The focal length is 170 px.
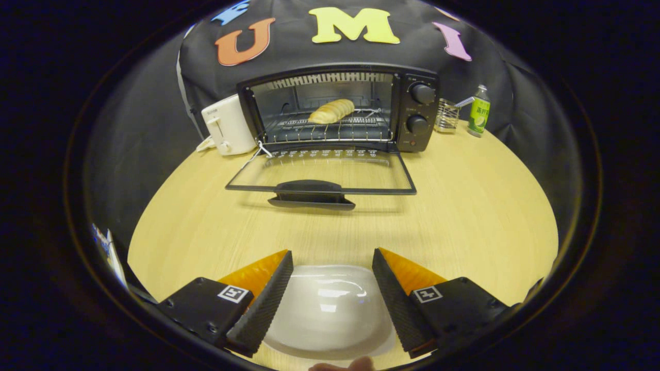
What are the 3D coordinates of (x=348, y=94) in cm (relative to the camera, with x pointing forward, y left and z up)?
(38.2, -3.9, 30.6)

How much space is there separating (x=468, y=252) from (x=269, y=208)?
27.6cm

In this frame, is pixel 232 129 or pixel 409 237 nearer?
pixel 409 237

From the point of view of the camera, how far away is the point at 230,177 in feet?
0.977

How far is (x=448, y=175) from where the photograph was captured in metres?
0.241

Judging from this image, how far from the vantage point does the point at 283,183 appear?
0.197 m

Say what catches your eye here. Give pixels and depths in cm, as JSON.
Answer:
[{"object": "open toaster oven", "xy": [412, 123], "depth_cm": 22.3}, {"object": "tabletop", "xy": [463, 216], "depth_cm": 18.0}, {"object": "white plate", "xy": [330, 308], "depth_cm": 12.3}]

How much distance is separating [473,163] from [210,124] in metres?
0.575

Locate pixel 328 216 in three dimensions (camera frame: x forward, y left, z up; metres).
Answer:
(0.211, 0.008, -0.035)

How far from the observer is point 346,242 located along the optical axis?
0.180 m

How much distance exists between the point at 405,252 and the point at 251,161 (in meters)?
0.262

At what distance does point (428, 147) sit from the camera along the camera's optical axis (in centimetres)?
30.9

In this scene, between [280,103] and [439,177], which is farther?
[280,103]

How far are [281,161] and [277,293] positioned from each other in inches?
11.01

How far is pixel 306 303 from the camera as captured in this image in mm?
129

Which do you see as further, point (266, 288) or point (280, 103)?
point (280, 103)

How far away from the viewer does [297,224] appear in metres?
0.205

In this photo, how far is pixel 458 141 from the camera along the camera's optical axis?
32.5 cm
